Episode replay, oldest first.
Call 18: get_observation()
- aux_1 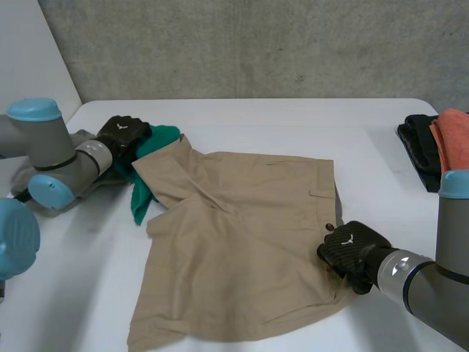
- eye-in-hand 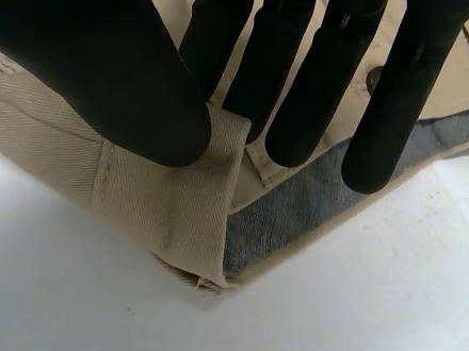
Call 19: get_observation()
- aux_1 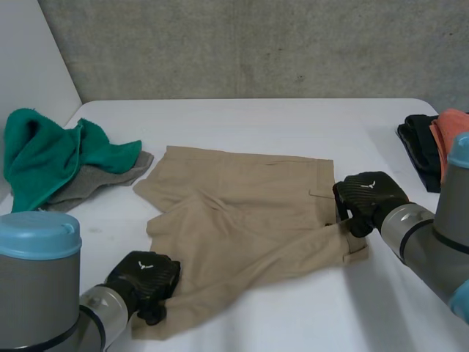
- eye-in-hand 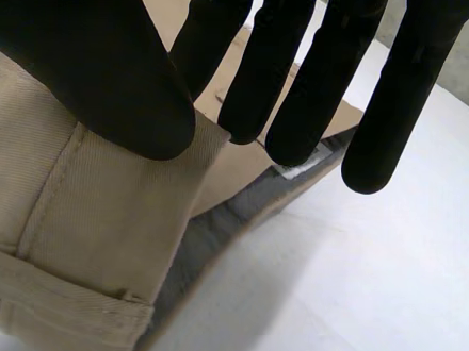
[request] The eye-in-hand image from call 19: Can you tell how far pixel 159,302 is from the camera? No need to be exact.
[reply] Approximately 18 cm
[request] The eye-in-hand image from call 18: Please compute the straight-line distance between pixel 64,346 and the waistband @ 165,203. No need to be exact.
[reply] Approximately 5 cm
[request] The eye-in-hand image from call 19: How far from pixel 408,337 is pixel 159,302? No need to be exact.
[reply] Approximately 14 cm
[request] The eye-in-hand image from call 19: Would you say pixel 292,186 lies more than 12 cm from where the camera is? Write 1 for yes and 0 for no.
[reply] 1
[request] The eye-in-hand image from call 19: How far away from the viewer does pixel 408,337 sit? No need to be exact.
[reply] Approximately 23 cm
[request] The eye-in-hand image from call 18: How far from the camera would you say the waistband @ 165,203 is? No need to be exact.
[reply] Approximately 13 cm
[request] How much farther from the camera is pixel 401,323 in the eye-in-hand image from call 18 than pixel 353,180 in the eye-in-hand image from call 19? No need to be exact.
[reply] 4 cm
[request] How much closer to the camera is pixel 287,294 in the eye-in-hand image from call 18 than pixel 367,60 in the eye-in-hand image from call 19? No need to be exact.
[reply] 43 cm
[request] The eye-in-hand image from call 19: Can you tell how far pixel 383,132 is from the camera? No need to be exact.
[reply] Approximately 12 cm
